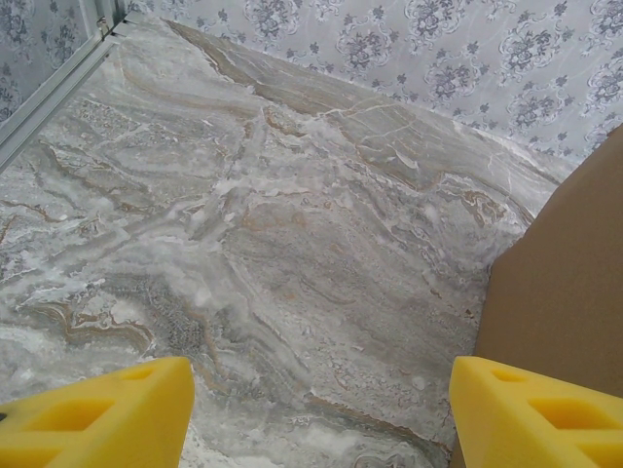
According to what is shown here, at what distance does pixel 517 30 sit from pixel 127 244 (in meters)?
0.45

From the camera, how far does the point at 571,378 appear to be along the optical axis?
0.19 metres

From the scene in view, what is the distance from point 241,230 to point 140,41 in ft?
0.87

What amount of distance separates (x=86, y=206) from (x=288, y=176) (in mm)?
173

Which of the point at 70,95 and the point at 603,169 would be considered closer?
the point at 603,169

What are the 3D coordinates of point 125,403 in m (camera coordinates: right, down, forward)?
(-0.034, 0.030, 0.067)

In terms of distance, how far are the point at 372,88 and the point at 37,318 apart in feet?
1.43

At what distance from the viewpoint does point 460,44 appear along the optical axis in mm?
435

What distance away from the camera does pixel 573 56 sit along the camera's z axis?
42.4cm

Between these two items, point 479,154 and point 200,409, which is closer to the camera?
point 200,409

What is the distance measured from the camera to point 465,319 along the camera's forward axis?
1.097ft

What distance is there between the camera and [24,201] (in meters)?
0.29

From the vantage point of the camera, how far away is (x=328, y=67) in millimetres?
488

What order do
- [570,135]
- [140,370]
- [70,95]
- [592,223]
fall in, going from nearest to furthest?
1. [140,370]
2. [592,223]
3. [70,95]
4. [570,135]

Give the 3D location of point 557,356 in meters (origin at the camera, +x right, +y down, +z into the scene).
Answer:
(0.134, 0.068, 0.210)

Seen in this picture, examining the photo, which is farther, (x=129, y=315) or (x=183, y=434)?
(x=129, y=315)

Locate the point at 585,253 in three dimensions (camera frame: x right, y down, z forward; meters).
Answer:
(0.158, 0.011, 0.222)

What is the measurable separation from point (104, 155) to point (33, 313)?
0.473 ft

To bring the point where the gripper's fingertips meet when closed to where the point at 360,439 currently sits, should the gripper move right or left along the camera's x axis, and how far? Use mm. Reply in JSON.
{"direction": "right", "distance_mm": 29}

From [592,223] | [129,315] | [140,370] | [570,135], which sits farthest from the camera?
[570,135]

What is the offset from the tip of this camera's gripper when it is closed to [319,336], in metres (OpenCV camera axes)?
(0.001, 0.043, 0.200)

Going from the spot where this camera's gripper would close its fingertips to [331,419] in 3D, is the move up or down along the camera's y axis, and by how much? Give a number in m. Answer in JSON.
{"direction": "down", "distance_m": 0.093}

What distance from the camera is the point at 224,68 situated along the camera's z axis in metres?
0.43

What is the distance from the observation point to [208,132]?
0.37 meters

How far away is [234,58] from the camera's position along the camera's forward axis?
1.455 feet

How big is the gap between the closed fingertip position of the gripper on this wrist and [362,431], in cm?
20.2

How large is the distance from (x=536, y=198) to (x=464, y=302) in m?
0.19
